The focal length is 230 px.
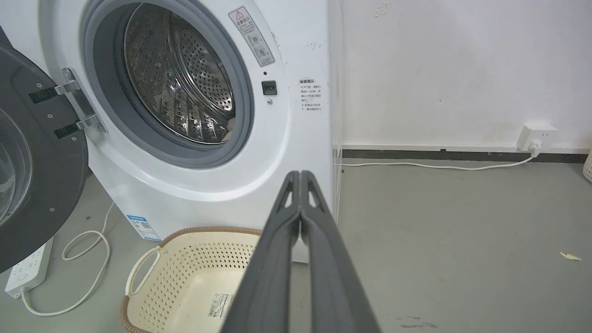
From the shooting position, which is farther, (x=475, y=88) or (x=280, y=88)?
(x=475, y=88)

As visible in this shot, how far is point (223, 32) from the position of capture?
1.077 feet

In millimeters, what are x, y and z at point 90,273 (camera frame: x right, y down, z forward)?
(-624, 337, 666)

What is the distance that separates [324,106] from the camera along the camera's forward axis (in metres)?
0.333

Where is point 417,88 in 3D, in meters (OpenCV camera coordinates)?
(0.427, -0.261, 0.775)

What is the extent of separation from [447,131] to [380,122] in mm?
245

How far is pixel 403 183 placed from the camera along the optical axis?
0.828m

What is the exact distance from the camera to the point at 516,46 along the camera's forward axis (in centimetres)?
64.7

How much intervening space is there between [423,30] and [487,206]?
58.5 cm

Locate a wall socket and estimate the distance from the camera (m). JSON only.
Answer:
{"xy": [536, 133], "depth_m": 0.743}

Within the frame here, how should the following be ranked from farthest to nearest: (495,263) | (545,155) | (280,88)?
(545,155), (495,263), (280,88)

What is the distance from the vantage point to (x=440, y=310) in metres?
0.488

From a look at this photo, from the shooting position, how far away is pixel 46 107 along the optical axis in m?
0.401

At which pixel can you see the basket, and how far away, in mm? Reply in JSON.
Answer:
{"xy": [194, 259], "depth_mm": 601}

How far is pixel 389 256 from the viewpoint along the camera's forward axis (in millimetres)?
608

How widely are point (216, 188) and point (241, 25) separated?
0.338 metres

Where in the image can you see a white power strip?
[28, 273]

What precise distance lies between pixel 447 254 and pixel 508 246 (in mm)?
170

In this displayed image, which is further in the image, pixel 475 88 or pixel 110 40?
pixel 475 88

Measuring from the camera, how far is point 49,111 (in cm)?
40.6
